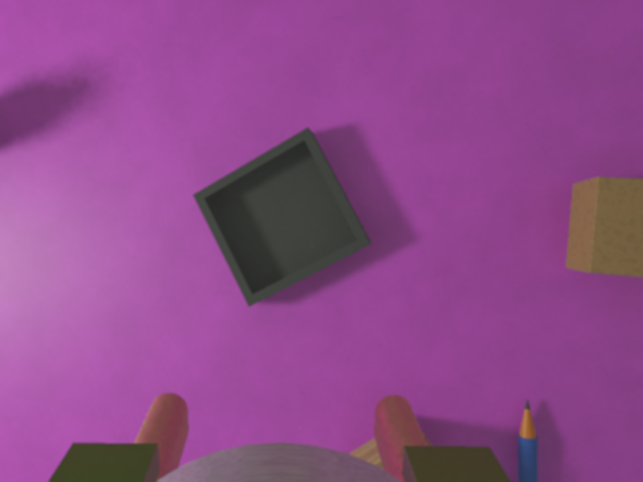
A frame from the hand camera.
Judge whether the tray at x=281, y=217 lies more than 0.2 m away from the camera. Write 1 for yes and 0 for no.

1

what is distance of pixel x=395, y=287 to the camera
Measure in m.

approximately 0.444 m

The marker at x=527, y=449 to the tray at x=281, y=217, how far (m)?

approximately 0.273 m

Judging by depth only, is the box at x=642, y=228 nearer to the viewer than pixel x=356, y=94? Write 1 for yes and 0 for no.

1

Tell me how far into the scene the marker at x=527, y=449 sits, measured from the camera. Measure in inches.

approximately 16.4 in

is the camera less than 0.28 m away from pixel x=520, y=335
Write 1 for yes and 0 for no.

0

